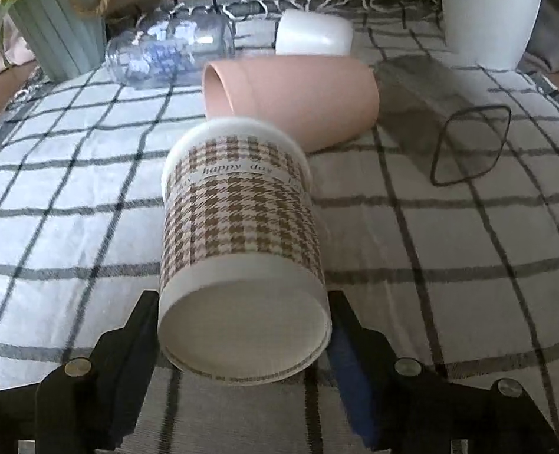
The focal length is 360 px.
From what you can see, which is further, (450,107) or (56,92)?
(56,92)

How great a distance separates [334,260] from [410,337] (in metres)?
0.06

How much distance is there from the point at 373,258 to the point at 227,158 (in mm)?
100

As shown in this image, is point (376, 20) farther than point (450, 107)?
Yes

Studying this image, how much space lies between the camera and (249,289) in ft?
0.30

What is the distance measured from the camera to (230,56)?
32.2 cm

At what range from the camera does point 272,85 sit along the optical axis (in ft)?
0.63

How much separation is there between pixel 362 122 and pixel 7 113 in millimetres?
418

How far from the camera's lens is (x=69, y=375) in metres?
0.07

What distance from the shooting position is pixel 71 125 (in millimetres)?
299

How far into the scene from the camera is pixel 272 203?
0.365 feet

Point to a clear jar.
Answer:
(168, 51)

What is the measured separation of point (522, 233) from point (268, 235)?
17.7 cm

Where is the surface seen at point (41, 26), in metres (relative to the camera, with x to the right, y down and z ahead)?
(-0.282, -0.240, 0.317)

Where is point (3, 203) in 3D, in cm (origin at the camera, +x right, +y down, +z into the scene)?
(-21.8, -1.6, 22.7)

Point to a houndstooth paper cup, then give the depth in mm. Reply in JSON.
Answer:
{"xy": [239, 237], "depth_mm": 98}

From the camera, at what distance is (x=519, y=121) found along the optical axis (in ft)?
0.89

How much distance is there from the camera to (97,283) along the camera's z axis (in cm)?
17.9

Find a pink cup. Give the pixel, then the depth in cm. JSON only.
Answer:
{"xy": [293, 100], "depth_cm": 19.8}

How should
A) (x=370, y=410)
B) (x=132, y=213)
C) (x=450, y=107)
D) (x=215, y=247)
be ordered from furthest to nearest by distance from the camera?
(x=132, y=213) > (x=450, y=107) > (x=215, y=247) > (x=370, y=410)

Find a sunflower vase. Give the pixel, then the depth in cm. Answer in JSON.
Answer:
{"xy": [63, 29], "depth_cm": 33.4}
